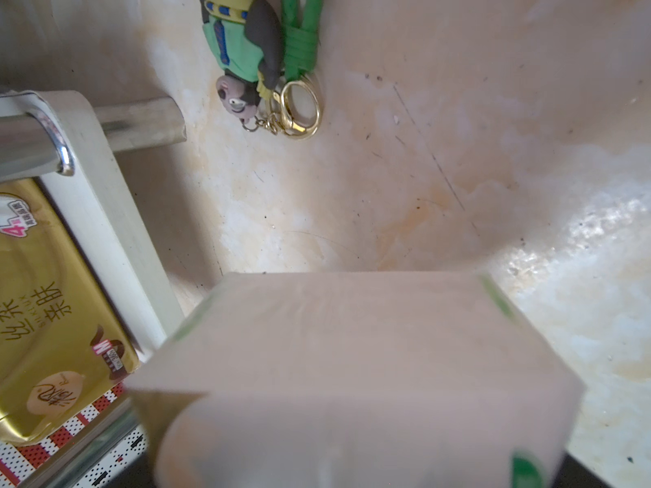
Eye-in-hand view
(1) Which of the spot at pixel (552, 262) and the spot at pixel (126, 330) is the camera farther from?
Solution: spot at pixel (126, 330)
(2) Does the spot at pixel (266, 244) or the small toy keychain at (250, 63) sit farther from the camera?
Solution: spot at pixel (266, 244)
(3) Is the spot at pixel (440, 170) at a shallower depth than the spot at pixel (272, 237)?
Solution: yes
